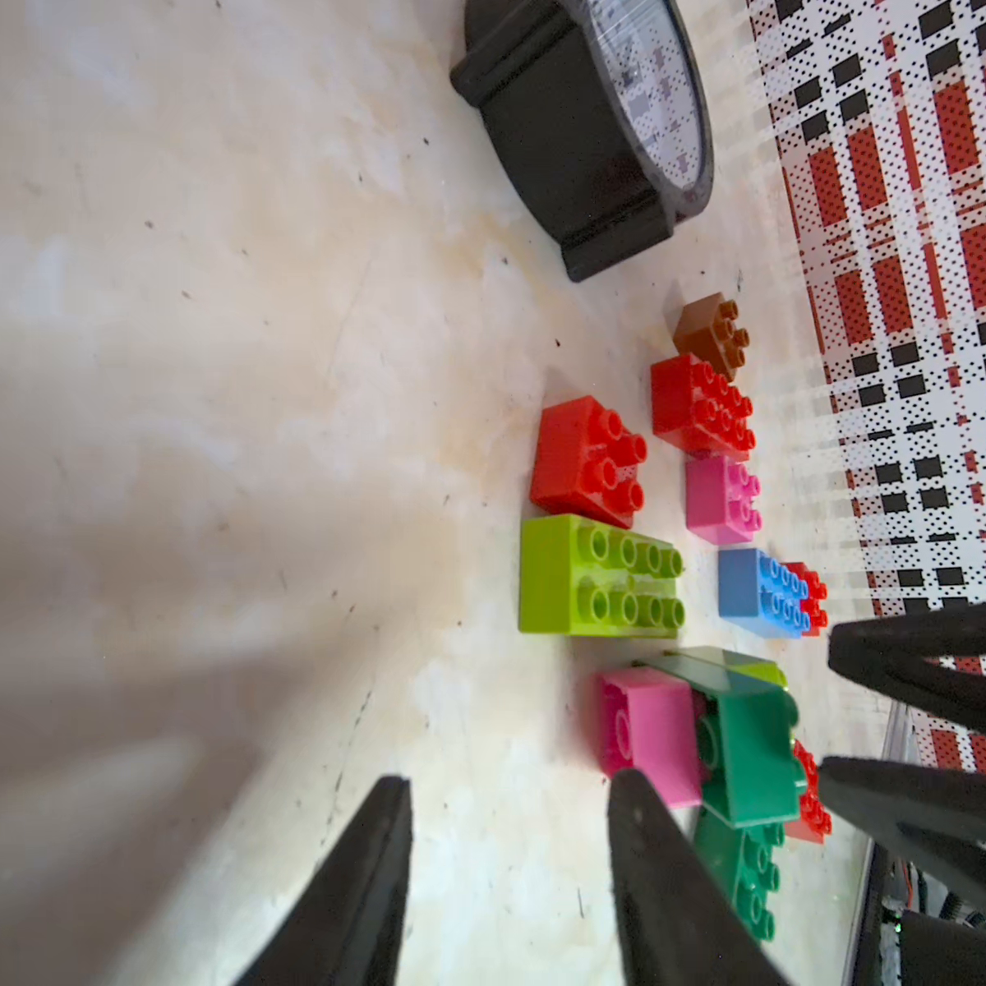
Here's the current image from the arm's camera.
How far left or right of the fingertips is the red block at (589,453)? Use cm.

2.6 to the right

teleop check: sideways distance from claw to the pink brick at (721,487)? Use cm.

9.8 to the right

Need depth of the pink brick at (721,487) from the camera. Use cm.

25.2

How far to go forward till I'm level with the red block at (589,453)? Use cm.

9.4

